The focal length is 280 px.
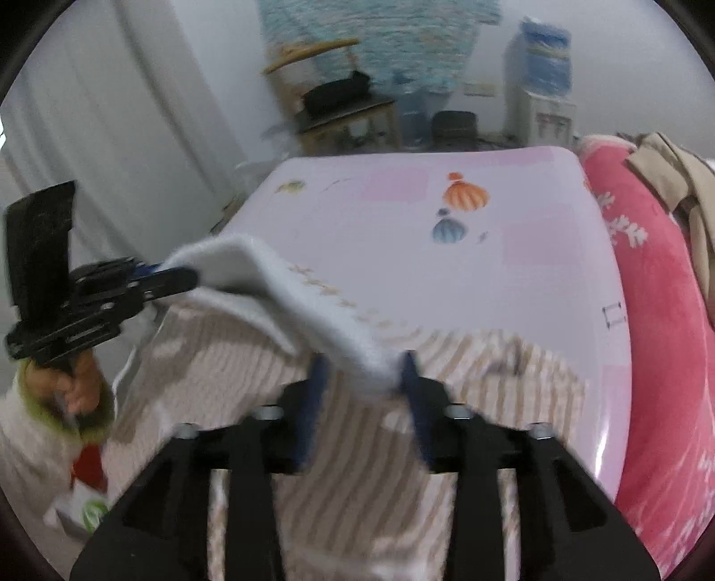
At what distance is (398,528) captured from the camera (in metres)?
0.128

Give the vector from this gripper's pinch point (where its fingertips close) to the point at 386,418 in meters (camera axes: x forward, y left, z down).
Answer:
(0.044, -0.014, 0.048)

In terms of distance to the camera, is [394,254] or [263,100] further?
[263,100]

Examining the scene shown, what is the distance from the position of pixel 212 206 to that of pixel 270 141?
20.32 inches

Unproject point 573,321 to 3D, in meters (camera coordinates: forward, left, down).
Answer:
(0.185, -0.178, 0.024)

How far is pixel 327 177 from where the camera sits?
44.1cm

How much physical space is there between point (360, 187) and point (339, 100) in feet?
2.604

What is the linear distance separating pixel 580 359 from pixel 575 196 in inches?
8.52

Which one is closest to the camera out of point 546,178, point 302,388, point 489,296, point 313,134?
point 302,388

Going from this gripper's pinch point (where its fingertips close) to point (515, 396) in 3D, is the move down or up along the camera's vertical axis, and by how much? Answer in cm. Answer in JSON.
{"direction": "down", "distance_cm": 3.1}

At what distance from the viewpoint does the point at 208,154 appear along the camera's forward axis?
1.209 metres

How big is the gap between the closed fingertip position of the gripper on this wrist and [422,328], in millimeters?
116

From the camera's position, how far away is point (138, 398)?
225mm

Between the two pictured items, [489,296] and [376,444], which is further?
[489,296]

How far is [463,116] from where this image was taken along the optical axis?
1111 mm

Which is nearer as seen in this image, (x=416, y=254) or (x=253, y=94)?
(x=416, y=254)

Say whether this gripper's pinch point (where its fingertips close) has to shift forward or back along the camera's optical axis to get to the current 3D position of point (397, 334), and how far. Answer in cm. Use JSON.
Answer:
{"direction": "forward", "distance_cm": 9.2}

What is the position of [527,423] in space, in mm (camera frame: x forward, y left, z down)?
(143, -107, 85)

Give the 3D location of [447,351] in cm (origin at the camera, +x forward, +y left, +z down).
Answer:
(19.2, -6.0, 4.2)

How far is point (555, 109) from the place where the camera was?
2.782ft

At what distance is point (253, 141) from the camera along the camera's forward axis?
1.292 metres

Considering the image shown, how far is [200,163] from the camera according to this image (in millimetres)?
1185

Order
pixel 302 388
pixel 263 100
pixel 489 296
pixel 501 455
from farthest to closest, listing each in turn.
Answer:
pixel 263 100 > pixel 489 296 > pixel 302 388 > pixel 501 455

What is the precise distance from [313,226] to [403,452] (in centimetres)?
30.6

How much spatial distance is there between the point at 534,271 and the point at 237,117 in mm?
1559

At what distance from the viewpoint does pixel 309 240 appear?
0.355 m

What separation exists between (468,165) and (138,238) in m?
1.350
